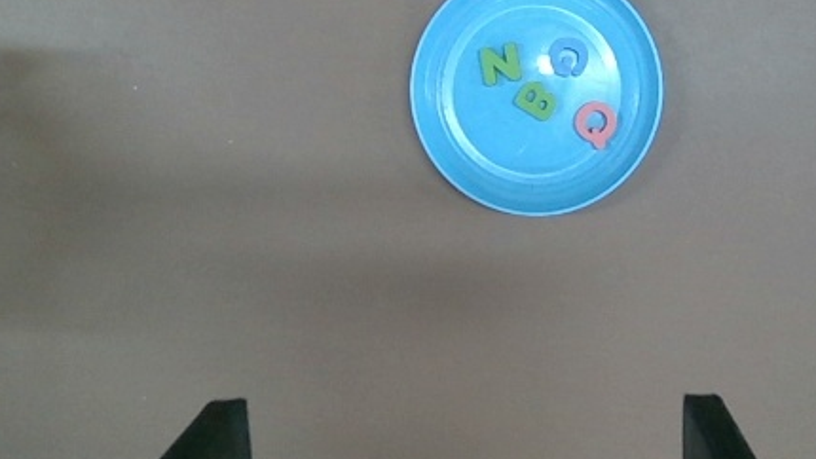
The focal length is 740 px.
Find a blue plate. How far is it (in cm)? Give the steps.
Position in the image: (473, 158)
Opposite edges: (408, 91), (663, 91)
Size in pixels = 663 - 408 = 255 px
Real size: about 20.0 cm
Depth = focal length * real size / size in pixels = 740 * 20.0 / 255 = 58.0 cm
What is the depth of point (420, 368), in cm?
61.8
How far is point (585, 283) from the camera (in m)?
0.606
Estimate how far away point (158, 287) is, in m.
0.633
